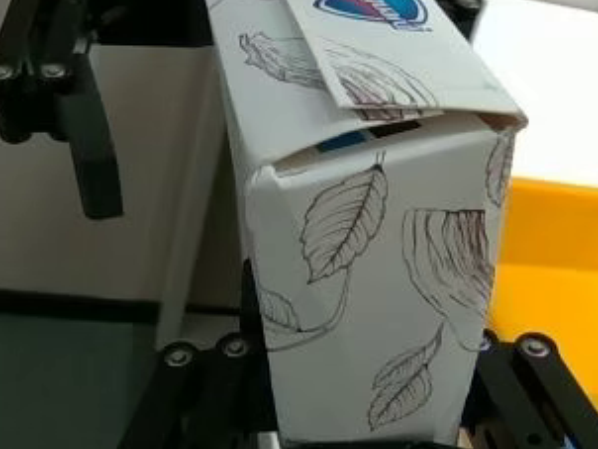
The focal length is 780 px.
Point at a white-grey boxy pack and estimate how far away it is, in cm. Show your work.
Position in the image: (373, 131)
Endpoints: (240, 212), (510, 170)
Size in the image = √((510 − 240)² + (212 − 170)²) = 273 px
True size ≈ 3.6 cm
Depth = focal length × true size / size in the image = 780 × 3.6 / 273 = 10.3 cm
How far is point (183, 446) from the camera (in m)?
0.132
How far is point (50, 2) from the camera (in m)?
0.173
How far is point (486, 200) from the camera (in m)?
0.106
